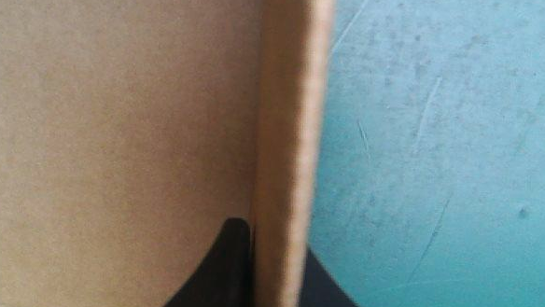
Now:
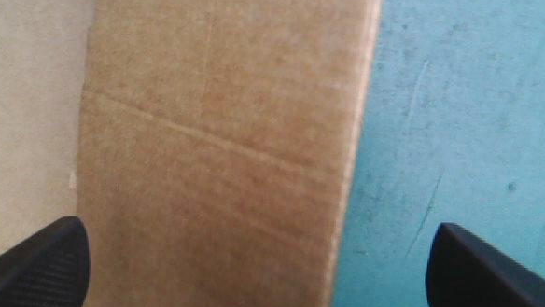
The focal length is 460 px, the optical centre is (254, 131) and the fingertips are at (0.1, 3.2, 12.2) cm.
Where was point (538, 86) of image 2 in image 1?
out of view
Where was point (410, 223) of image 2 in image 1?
[414, 248]
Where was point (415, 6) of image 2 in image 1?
[430, 14]
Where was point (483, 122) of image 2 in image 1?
[498, 144]
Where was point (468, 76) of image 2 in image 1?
[484, 94]
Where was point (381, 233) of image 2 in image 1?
[382, 259]
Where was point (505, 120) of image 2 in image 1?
[521, 143]
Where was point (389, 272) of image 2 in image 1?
[391, 296]
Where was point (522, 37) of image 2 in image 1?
out of view
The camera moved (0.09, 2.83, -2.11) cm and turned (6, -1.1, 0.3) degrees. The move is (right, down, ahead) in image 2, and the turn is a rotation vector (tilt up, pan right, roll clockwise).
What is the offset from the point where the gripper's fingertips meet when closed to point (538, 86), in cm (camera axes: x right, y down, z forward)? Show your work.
Same point in image 1: out of view, so can't triangulate
Depth by eye ≈ 20.5 cm
Right of the camera ≈ 12.5 cm
Down from the camera ≈ -2.0 cm
From the fingertips = (right, down, depth) − fingertips = (12.5, -2.0, 20.5) − (0.1, 3.2, 12.2) = (12.4, -5.2, 8.3) cm
Between the fingers? no
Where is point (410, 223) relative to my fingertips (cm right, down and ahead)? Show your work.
Same point in image 1: (414, 248)
Lens distortion: small
Without the rotation = (414, 248) rotated by (-6, 1.1, -0.3) degrees = (430, 301)
Shift in y = 301 − 223 = 78 px
Pixels from centre = 301 − 131 = 170 px
Depth = (focal length × move down − pixels from centre × move ahead) ÷ shift = (460 × 2.83 − 170 × (-2.11)) ÷ 78 = (1301.8 − (-358.7)) ÷ 78 = 1660.5 ÷ 78 = 21.3 cm
Right of the camera = (x − centre x) × depth ÷ focal length = (410 − 254) × 21.3 ÷ 460 = 7.2 cm
Down from the camera = (y − centre y) × depth ÷ focal length = (223 − 131) × 21.3 ÷ 460 = 4.3 cm
From the fingertips = (right, down, depth) − fingertips = (7.2, 4.3, 21.3) − (0.1, 3.2, 12.2) = (7.1, 1.1, 9.1) cm
Between the fingers? no
